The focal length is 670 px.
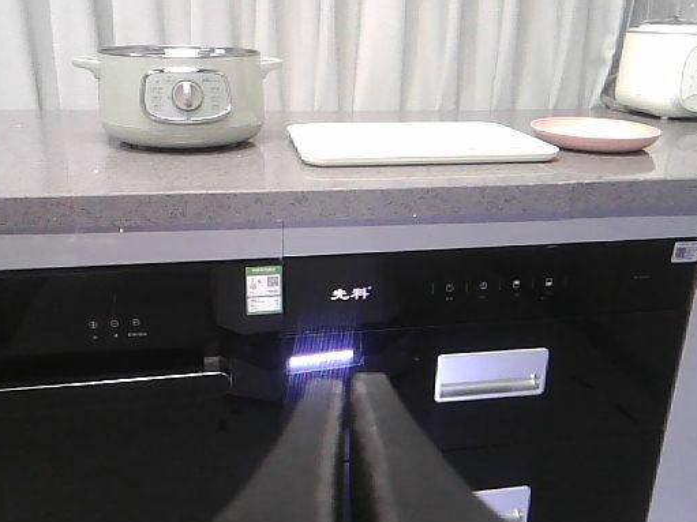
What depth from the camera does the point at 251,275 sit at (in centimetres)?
84.3

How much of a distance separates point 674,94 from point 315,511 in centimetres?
145.4

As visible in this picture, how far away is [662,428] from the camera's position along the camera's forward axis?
1064mm

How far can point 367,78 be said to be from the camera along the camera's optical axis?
1408 millimetres

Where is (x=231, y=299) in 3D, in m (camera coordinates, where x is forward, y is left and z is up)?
(0.847, 0.148, -0.048)

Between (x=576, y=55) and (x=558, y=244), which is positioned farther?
(x=576, y=55)

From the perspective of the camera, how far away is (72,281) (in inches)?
31.42

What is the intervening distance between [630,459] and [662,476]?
7.0 cm

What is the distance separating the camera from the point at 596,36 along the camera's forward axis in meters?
1.478

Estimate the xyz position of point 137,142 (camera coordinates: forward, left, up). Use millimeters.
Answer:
(962, 303, 170)

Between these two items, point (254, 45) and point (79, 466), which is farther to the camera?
point (254, 45)

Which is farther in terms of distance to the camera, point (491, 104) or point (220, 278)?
point (491, 104)

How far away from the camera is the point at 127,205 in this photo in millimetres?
773

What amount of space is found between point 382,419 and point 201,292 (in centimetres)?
76.2

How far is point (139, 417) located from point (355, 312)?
12.12 inches

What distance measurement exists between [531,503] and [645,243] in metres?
0.442

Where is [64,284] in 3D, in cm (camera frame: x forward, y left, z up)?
(79.7, 33.5, -2.7)

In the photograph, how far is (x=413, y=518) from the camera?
0.242 feet

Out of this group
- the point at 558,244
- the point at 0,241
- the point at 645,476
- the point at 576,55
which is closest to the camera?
the point at 0,241

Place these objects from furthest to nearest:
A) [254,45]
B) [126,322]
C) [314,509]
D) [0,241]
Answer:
[254,45], [126,322], [0,241], [314,509]

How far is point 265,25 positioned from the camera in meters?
1.322

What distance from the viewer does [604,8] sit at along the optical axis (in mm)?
1455

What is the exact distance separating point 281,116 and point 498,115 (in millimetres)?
459
